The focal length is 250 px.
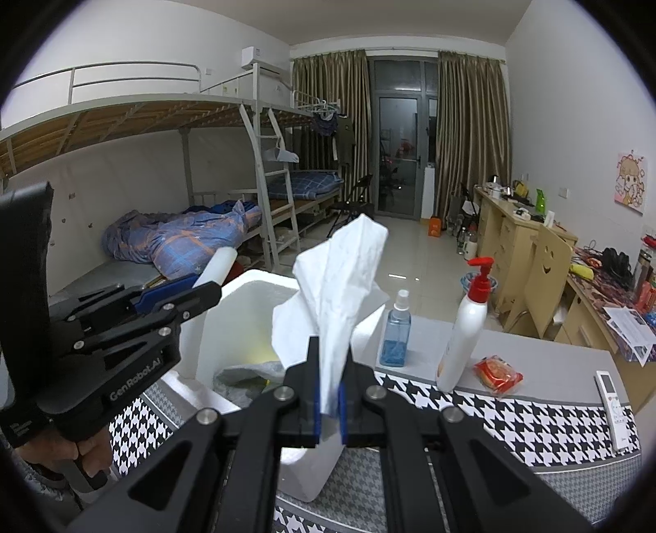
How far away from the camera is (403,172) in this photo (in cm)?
341.4

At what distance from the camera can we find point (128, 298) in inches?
5.45

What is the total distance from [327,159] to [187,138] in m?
2.15

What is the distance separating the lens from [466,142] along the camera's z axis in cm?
268.5

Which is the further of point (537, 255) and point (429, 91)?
point (429, 91)

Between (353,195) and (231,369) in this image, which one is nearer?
(231,369)

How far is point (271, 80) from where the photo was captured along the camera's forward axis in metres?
2.76

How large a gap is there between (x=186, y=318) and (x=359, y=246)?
11.1 centimetres

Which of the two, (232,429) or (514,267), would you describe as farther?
(514,267)

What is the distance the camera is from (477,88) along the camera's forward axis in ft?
7.23

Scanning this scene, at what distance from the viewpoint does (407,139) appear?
3.16m

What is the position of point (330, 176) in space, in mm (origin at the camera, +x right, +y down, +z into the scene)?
(29, -1453, 3350)

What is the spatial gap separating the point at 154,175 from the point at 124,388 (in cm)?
246.7

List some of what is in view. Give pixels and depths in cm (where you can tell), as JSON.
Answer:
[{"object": "grey knit sleeve", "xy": [39, 488]}, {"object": "white tissue", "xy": [336, 287], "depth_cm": 11.5}]

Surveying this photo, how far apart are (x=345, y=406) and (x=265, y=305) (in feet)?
0.75

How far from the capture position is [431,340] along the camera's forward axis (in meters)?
0.41

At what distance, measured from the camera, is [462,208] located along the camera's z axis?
2.66m

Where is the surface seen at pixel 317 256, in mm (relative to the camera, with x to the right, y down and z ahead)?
(-6, -13, 146)
